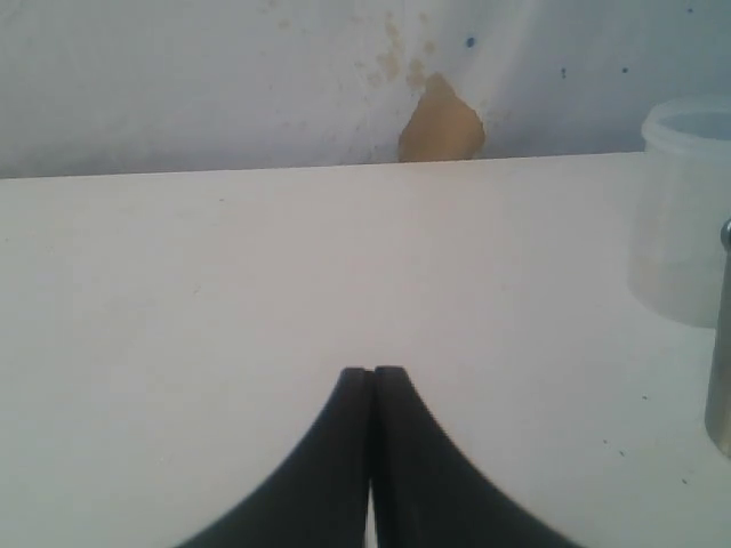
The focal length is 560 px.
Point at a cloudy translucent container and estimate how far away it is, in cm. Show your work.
Pixel: (676, 254)
Edges: (671, 317), (693, 97)
Size in pixels = sqrt((693 - 671)^2 + (317 - 97)^2) = 221 px
Physical size: about 16.0 cm
Depth = focal length * physical size / size in pixels = 560 * 16.0 / 221 = 40.5 cm
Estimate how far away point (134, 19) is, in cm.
65.9
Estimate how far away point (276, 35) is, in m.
0.661
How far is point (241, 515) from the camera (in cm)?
6.6
